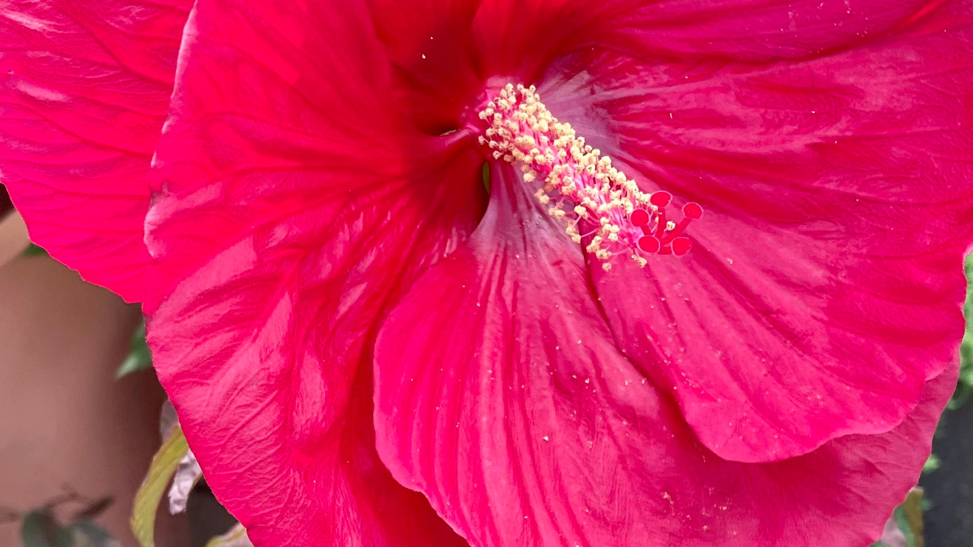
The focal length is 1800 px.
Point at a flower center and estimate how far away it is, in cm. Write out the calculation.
Location: (581, 181)
Edge pixels: (484, 105), (686, 252)
Span in pixels = sqrt((686 - 484)**2 + (252 - 105)**2) = 250 px
True span ~ 5.0 cm
Depth = focal length * true span / span in pixels = 1800 * 5.0 / 250 = 36.0 cm
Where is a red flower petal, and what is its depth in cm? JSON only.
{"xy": [307, 287], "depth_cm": 32.6}
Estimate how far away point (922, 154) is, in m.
0.341
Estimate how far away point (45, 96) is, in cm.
31.8
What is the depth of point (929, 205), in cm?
33.9
